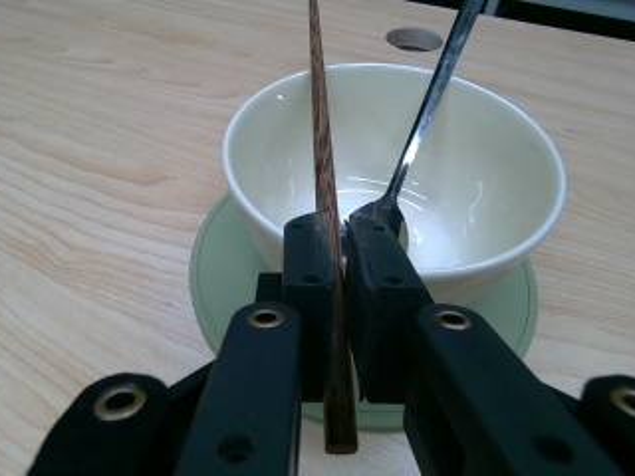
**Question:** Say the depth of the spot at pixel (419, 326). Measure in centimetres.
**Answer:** 7.1 centimetres

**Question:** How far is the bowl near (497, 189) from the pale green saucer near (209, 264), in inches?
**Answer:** 5.2 inches

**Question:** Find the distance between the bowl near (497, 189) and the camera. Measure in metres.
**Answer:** 0.185 metres

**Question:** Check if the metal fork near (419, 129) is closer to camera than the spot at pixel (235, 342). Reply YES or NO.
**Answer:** NO

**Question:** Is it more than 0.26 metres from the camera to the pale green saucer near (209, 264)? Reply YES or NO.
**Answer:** NO

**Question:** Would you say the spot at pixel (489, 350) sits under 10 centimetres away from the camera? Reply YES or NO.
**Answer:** YES

